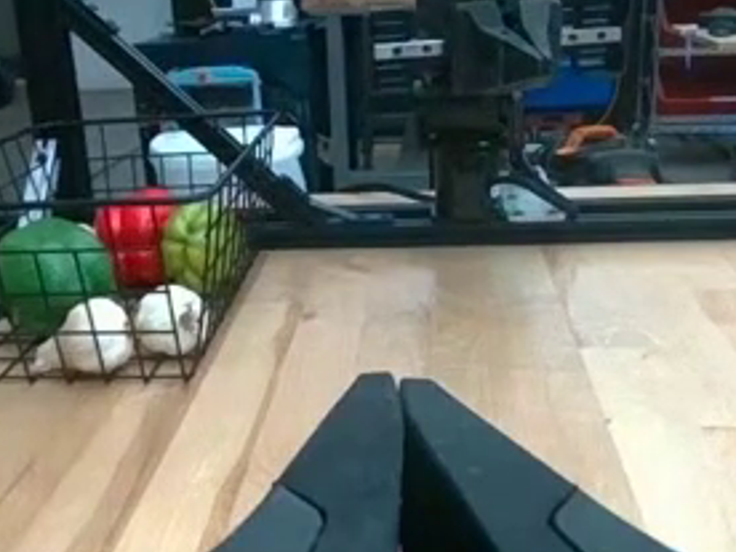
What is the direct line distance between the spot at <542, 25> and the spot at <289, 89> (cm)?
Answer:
231.7 cm.
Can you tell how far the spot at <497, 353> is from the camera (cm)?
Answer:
55.6 cm.
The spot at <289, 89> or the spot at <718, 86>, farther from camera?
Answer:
The spot at <718, 86>.
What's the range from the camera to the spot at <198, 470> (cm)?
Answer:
44.0 cm.
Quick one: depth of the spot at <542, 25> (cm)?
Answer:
55.9 cm.
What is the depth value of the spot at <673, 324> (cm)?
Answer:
59.1 cm.
